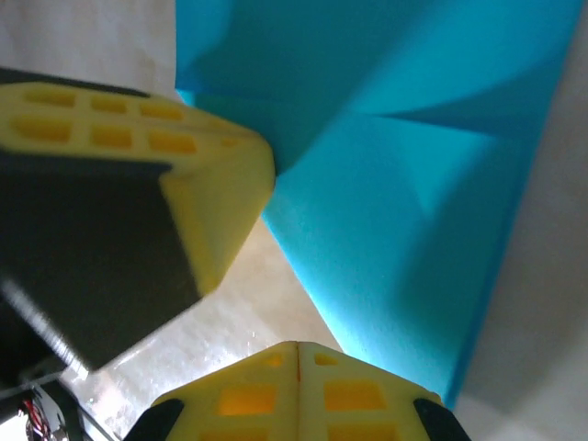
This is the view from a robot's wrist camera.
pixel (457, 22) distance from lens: 3 in
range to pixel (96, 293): 3 in
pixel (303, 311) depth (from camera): 4 in
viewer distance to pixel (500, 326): 3 in
